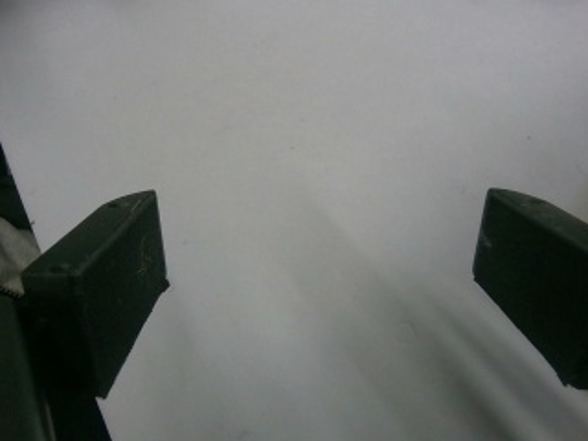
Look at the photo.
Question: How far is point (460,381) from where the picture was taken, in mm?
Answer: 120 millimeters

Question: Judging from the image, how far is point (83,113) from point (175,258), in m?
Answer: 0.123 meters

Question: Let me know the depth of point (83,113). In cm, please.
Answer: 22.9 centimeters

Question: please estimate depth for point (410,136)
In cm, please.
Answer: 16.6 centimeters

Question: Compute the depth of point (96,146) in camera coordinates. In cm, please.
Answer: 21.2 centimeters

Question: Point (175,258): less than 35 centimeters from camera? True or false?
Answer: true

